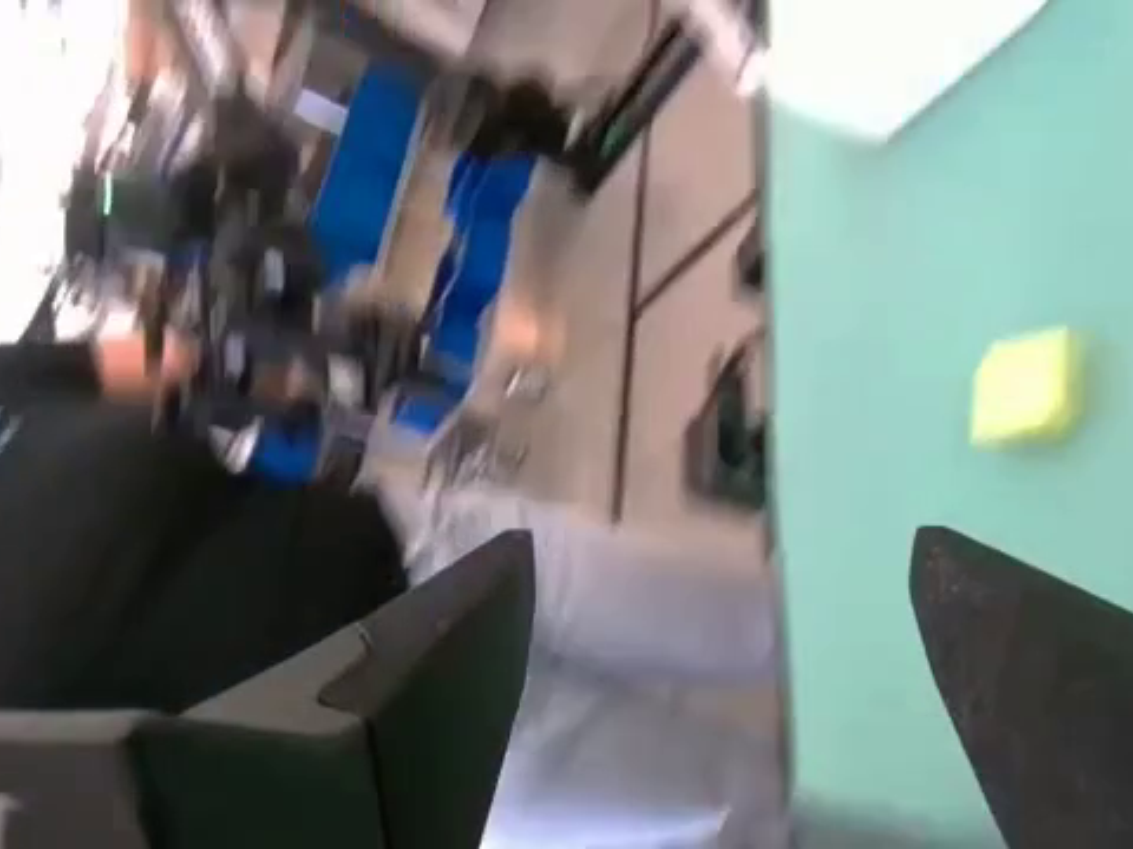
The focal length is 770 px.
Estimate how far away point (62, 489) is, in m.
0.47
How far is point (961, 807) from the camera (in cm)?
25.1
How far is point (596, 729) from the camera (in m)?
0.62
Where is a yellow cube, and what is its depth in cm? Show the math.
Location: (1025, 390)
Edges: (1031, 331), (1031, 446)
Size in the image = 446 - 331 = 115 px
Physical size ≈ 4.0 cm
Depth = focal length × physical size / size in the image = 770 × 4.0 / 115 = 26.8 cm
